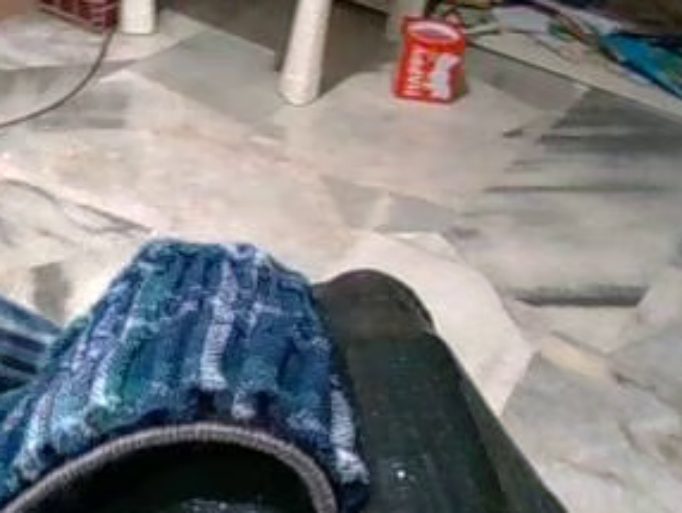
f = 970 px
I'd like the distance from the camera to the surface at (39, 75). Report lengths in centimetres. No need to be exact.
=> 173 cm
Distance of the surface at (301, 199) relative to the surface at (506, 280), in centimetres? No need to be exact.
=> 34 cm
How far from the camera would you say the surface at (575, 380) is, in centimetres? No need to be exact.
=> 131 cm
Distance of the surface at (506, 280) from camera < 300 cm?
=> Yes
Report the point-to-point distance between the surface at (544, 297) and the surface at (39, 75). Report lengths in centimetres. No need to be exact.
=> 97 cm
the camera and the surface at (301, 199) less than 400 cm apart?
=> Yes
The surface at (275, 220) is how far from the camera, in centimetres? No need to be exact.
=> 148 cm
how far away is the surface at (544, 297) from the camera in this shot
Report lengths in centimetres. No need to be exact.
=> 144 cm
